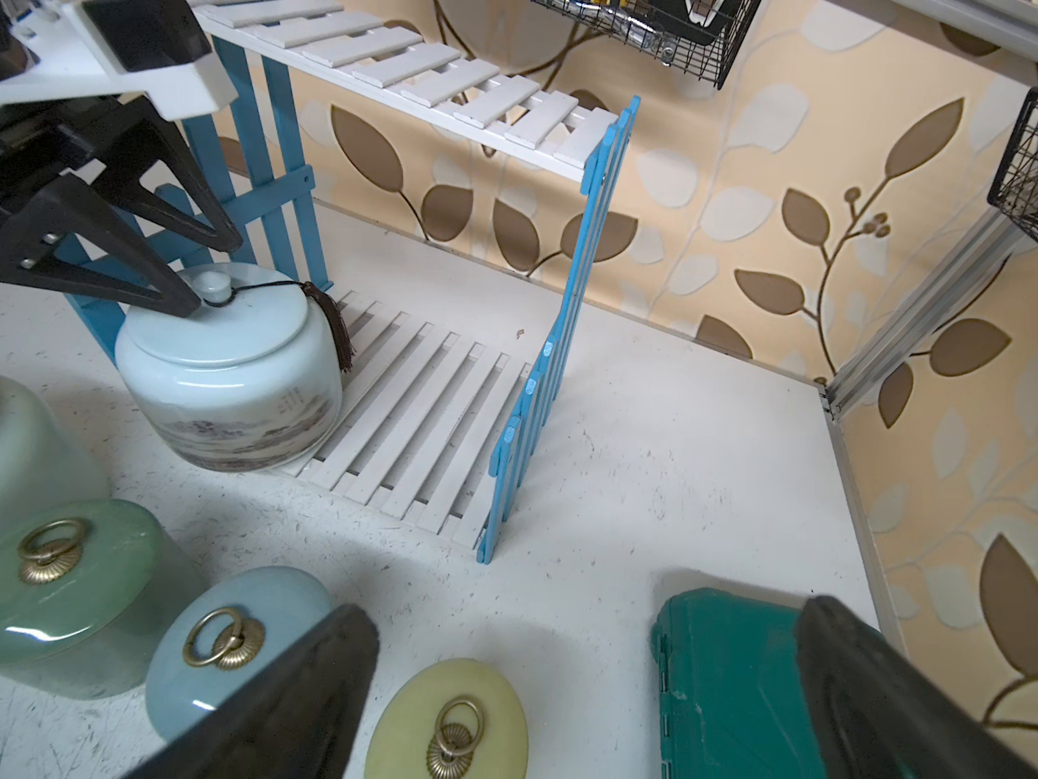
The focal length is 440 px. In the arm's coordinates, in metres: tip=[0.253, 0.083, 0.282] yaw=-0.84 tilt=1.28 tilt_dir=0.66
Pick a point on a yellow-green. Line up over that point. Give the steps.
Yellow-green: pixel (447, 722)
Where the gripper would land: (494, 765)
Gap right in the image: about -0.027 m
Gap up in the image: about 0.015 m
Image right, in the arm's axes = (cos(yaw), sin(yaw)) = (cos(-0.84), sin(-0.84)) = (0.667, -0.745)
Image up, in the arm's axes = (-sin(yaw), cos(yaw)) = (0.745, 0.667)
Move = gap right * image right + gap up * image up = -0.027 * (0.667, -0.745) + 0.015 * (0.745, 0.667) = (-0.007, 0.030) m
Target = tip + move = (0.253, 0.083) + (-0.007, 0.030) = (0.246, 0.113) m
Distance to move = sqrt((-0.007)^2 + 0.030^2) = 0.031 m
Lined up before the move (within 0.02 m)? 0.031 >= 0.02, so no
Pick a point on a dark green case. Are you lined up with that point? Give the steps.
Dark green case: pixel (729, 689)
Where the gripper would land: (494, 765)
Gap right in the image: about 0.159 m
Gap up in the image: about 0.048 m
Image right, in the arm's axes = (cos(yaw), sin(yaw)) = (cos(-0.84), sin(-0.84)) = (0.667, -0.745)
Image up, in the arm's axes = (-sin(yaw), cos(yaw)) = (0.745, 0.667)
Move = gap right * image right + gap up * image up = 0.159 * (0.667, -0.745) + 0.048 * (0.745, 0.667) = (0.142, -0.086) m
Target = tip + move = (0.253, 0.083) + (0.142, -0.086) = (0.395, -0.003) m
Distance to move = sqrt(0.142^2 + (-0.086)^2) = 0.166 m
Lined up (within 0.02 m)? 0.166 >= 0.02, so no
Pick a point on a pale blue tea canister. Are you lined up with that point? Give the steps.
Pale blue tea canister: pixel (229, 378)
Where the gripper would land: (494, 765)
Gap right in the image: about -0.200 m
Gap up in the image: about 0.169 m
Image right, in the arm's axes = (cos(yaw), sin(yaw)) = (cos(-0.84), sin(-0.84)) = (0.667, -0.745)
Image up, in the arm's axes = (-sin(yaw), cos(yaw)) = (0.745, 0.667)
Move = gap right * image right + gap up * image up = -0.200 * (0.667, -0.745) + 0.169 * (0.745, 0.667) = (-0.007, 0.262) m
Target = tip + move = (0.253, 0.083) + (-0.007, 0.262) = (0.246, 0.345) m
Distance to move = sqrt((-0.007)^2 + 0.262^2) = 0.262 m
Lined up (within 0.02 m)? 0.262 >= 0.02, so no
